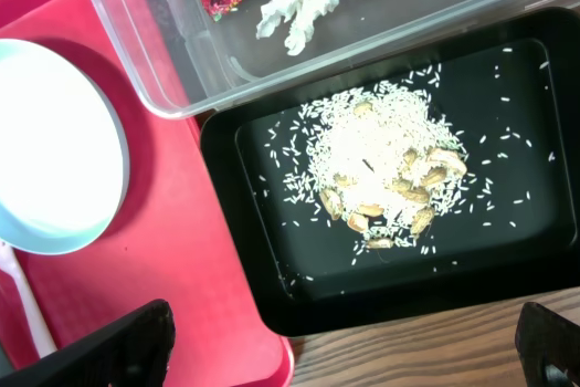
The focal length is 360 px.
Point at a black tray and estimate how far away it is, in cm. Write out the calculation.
Position in the image: (498, 261)
Endpoints: (386, 59), (459, 307)
Span in pixels = √((459 - 386)² + (307 - 59)²) = 259 px
Real span ≈ 19.4 cm
Depth = focal length · real span / span in pixels = 360 · 19.4 / 259 = 27.0 cm
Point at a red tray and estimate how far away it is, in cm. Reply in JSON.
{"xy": [162, 255], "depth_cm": 33.1}
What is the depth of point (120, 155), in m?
0.289
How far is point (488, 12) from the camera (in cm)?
24.9
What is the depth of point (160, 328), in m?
0.088
